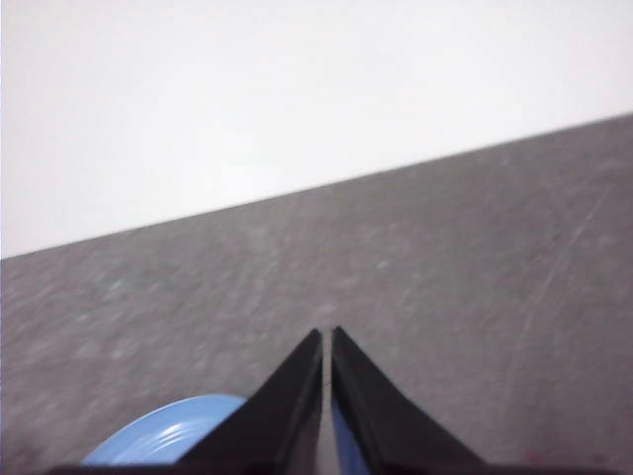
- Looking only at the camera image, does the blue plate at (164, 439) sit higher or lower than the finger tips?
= lower
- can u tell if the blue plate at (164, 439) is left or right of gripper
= left
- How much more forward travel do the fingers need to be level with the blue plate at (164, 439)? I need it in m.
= 0.186
